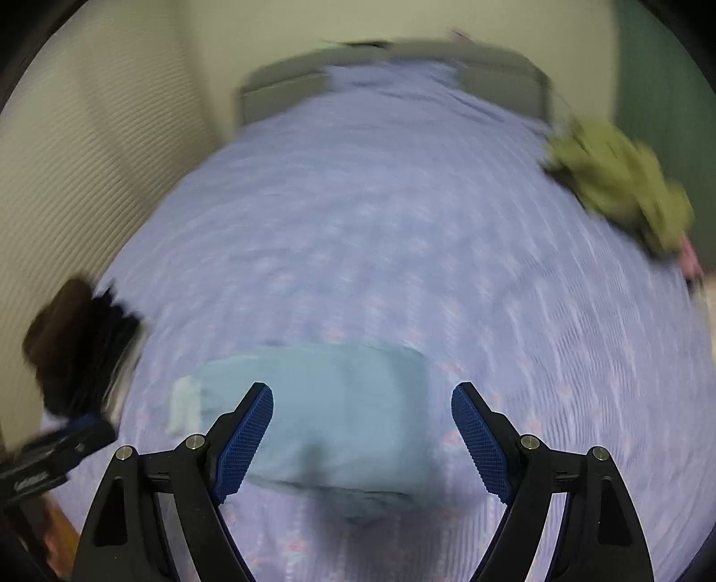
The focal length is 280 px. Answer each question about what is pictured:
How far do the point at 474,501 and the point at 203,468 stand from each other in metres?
0.265

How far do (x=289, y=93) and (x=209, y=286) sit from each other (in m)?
1.422

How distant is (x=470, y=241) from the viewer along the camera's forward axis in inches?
16.65

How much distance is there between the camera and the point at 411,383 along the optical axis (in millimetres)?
291

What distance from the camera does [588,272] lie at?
0.355 meters

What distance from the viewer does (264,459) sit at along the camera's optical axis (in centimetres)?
25.5

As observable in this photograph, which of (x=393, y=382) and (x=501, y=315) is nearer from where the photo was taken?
(x=393, y=382)

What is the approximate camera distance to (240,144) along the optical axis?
1.060 meters

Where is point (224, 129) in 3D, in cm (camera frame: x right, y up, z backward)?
(-109.5, 144.4, -166.8)

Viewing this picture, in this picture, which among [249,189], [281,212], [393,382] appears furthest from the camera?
[249,189]

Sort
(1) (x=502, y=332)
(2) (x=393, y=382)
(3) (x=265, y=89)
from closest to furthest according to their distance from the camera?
(2) (x=393, y=382) < (1) (x=502, y=332) < (3) (x=265, y=89)

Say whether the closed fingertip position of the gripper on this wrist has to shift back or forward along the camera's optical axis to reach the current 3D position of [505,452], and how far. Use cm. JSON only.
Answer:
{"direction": "back", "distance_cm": 6.3}

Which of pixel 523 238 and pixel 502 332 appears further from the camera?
pixel 523 238

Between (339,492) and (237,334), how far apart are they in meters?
0.256

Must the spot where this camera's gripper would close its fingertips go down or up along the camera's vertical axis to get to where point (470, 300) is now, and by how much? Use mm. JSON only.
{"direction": "up", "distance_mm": 48}

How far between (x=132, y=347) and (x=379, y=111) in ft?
3.712

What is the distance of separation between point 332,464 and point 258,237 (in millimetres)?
429

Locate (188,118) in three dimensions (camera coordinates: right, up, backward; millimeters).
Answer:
(-1232, 1353, -1317)

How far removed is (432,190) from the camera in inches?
20.54

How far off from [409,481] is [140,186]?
185.6 centimetres

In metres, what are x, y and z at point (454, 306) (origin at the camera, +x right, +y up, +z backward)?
(0.126, 0.003, -0.355)

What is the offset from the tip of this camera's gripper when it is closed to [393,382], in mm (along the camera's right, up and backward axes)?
(34, -43, -161)

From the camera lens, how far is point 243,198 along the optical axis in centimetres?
63.2

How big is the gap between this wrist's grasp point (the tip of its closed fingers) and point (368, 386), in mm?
166

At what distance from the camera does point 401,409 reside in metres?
0.270

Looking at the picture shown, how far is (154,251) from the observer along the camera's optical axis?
572mm

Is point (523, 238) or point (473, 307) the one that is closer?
point (473, 307)
